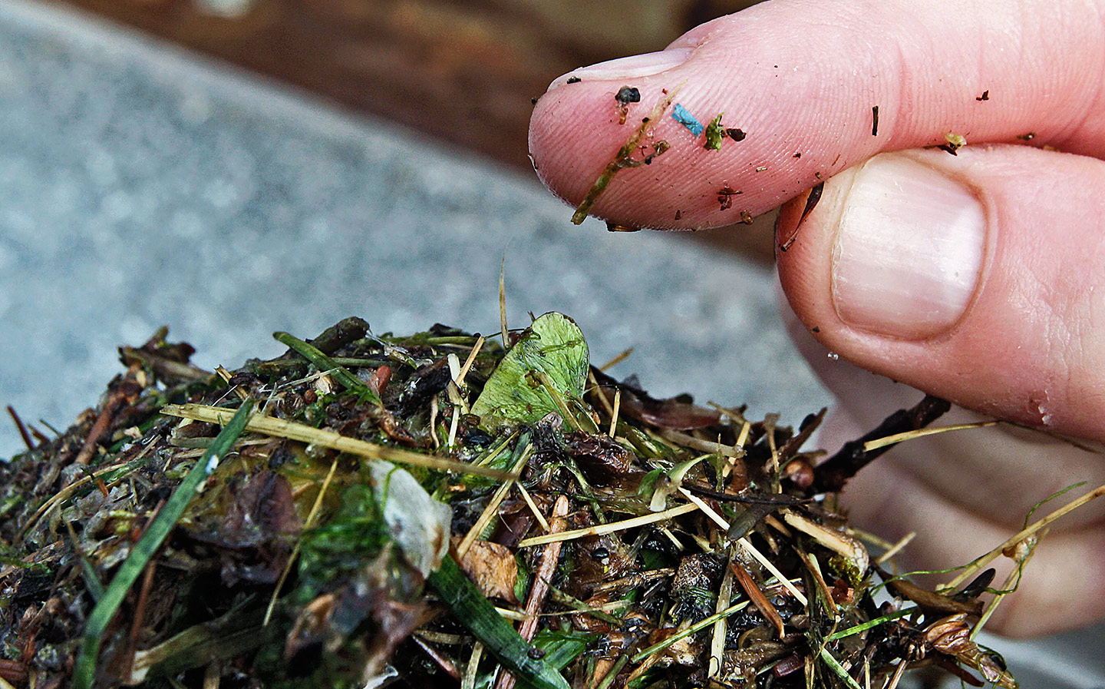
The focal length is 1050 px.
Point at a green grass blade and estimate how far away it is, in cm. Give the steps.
Location: (328, 366)
Edges: (275, 332), (382, 402)
Size in the image = √((382 - 275)² + (402 - 332)²) = 128 px
Real size ≈ 1.1 cm
Depth = focal length · real size / size in the image = 1050 · 1.1 / 128 = 9.0 cm
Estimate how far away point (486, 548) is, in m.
0.08
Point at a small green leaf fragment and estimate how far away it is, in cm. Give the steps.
Location: (522, 367)
Edges: (485, 427), (579, 329)
Size in the image = √((579 - 485)² + (427 - 329)²) = 136 px
Real size ≈ 1.2 cm
Depth = focal length · real size / size in the image = 1050 · 1.2 / 136 = 9.3 cm
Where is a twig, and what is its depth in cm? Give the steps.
Location: (607, 527)
Edges: (519, 546), (697, 507)
Size in the image = √((697 - 519)² + (546 - 507)²) = 182 px
Real size ≈ 1.5 cm
Depth = focal length · real size / size in the image = 1050 · 1.5 / 182 = 8.7 cm
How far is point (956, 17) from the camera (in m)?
0.11
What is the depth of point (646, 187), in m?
0.10
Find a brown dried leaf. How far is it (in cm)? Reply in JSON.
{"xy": [491, 568], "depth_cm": 7.9}
